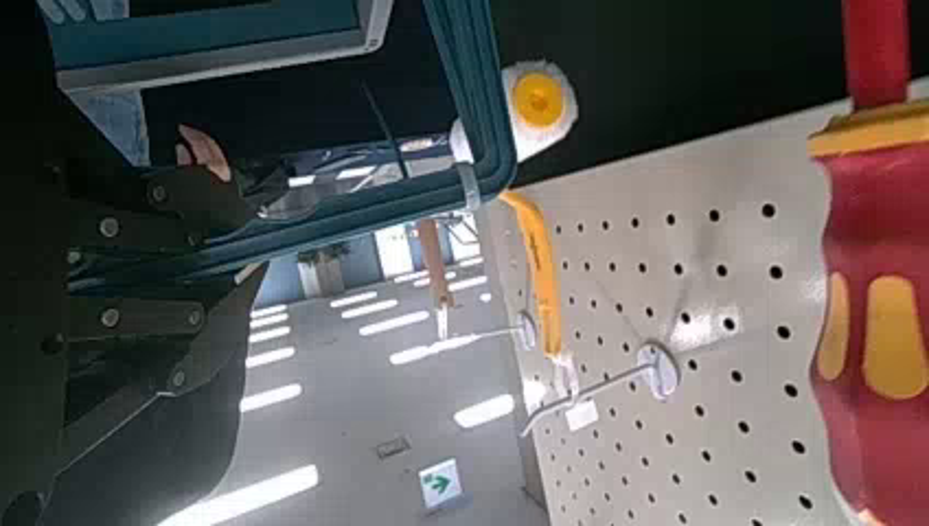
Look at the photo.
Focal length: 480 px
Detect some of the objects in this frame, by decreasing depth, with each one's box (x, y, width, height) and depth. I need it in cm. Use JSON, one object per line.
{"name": "green exit sign", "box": [418, 458, 44, 50], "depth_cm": 279.2}
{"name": "metal pegboard hook", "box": [521, 342, 160, 94], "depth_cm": 29.9}
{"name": "yellow handled tool", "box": [500, 191, 61, 168], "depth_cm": 27.5}
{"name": "white pegboard", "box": [489, 105, 359, 421], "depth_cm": 25.0}

